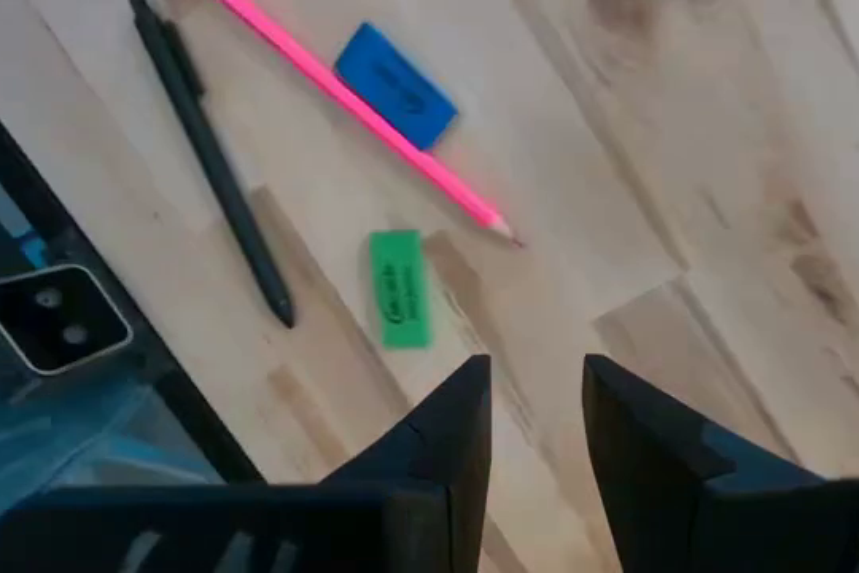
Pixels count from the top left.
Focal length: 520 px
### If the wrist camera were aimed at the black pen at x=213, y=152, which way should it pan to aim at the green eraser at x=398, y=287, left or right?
right

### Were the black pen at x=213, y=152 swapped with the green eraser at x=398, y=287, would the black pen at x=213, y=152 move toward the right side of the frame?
yes

